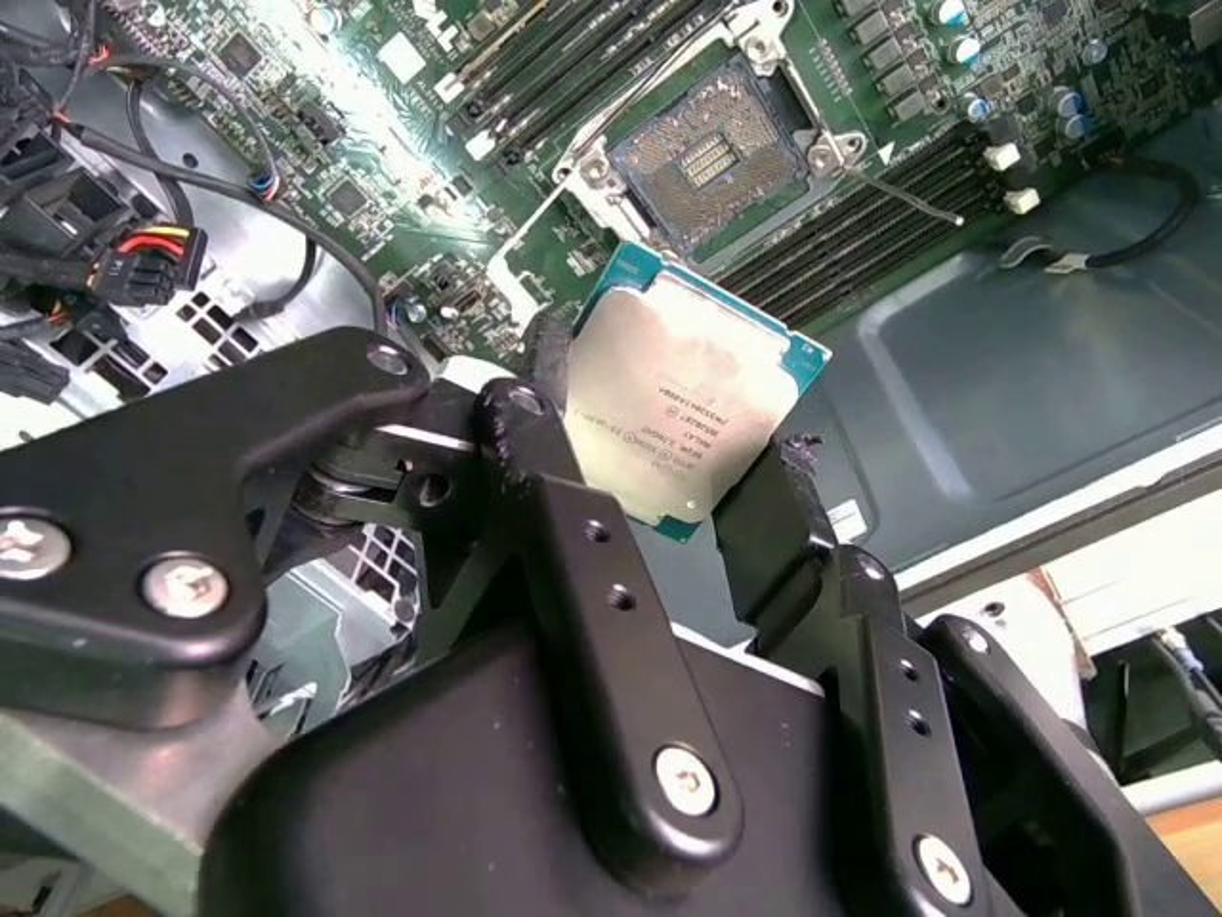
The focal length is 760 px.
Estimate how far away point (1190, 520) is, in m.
0.419
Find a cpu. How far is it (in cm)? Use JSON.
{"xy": [692, 405], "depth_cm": 14.3}
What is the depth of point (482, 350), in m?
0.336
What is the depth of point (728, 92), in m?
0.270
